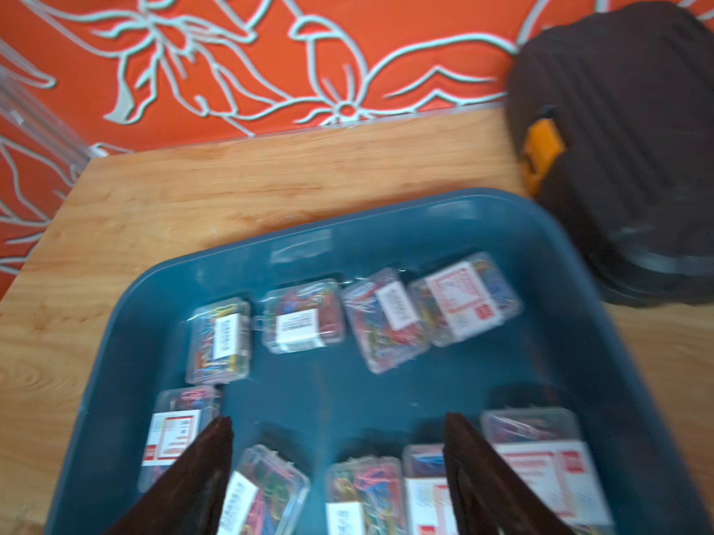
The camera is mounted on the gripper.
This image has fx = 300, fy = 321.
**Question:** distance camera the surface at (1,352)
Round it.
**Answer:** That's 0.36 meters.

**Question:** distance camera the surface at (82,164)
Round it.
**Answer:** That's 0.52 meters.

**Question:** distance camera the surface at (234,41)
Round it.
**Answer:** That's 0.35 meters.

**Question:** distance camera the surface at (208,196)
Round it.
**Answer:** That's 0.40 meters.

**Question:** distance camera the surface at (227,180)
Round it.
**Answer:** That's 0.41 meters.

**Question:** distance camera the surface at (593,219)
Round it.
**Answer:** That's 0.21 meters.

